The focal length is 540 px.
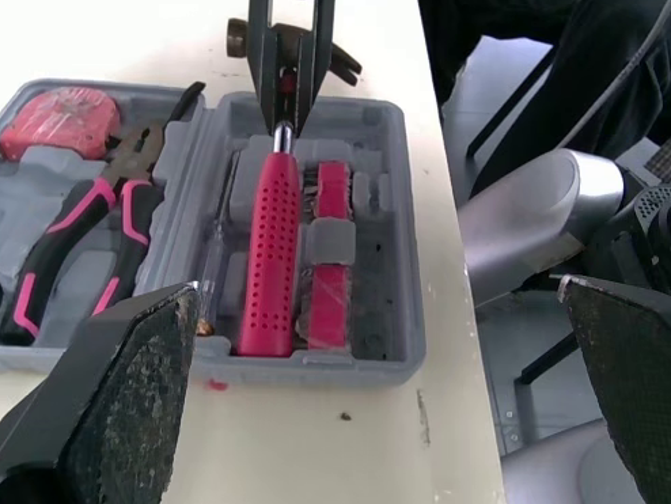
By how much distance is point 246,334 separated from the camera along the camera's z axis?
23.1 cm

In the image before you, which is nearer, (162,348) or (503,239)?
(162,348)

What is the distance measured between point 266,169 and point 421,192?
98 mm

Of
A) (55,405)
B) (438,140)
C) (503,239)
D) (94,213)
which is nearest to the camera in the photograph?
(55,405)

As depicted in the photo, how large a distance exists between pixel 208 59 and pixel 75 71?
93 mm

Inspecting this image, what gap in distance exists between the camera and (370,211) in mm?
289

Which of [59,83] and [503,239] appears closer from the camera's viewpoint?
[59,83]

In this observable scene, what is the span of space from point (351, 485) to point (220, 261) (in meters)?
0.118

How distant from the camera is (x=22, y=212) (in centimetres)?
27.4

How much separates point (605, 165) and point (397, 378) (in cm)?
29.2

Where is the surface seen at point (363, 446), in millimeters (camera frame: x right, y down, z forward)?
(12, 80, 221)

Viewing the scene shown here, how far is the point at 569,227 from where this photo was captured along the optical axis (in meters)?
0.402

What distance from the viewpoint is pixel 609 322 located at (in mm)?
89

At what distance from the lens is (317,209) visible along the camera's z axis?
286mm

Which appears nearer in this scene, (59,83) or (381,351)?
(381,351)

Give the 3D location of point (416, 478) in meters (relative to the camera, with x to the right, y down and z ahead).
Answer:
(0.033, 0.091, 0.215)

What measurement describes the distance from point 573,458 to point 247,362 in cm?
24.0

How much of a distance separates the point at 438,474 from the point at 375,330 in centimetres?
6.6

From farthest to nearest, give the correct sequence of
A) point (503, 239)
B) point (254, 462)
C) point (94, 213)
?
point (503, 239) → point (94, 213) → point (254, 462)

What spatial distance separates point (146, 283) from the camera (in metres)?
0.242

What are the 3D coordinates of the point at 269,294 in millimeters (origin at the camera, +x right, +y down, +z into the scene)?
(-29, 19, 241)

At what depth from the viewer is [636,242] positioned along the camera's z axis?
0.341m

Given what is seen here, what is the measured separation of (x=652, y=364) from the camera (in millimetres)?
76
